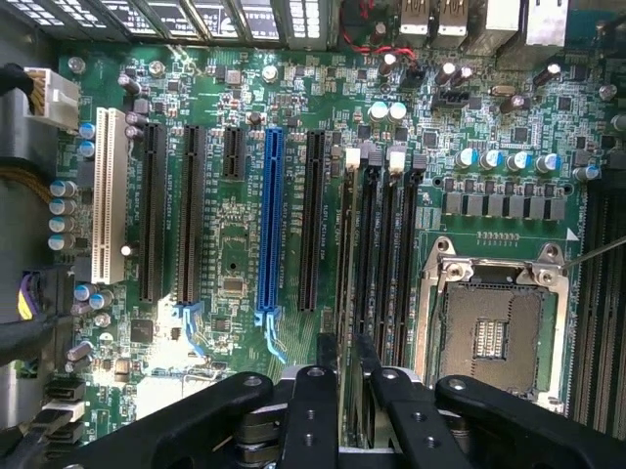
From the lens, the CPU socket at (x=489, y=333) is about 0.196 metres away.
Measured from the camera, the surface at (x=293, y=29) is 0.174 metres away.
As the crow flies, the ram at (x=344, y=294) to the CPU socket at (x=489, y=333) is 0.077 metres.
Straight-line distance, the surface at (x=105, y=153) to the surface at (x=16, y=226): 0.055 metres.
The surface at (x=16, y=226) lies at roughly 0.182 metres from the camera.
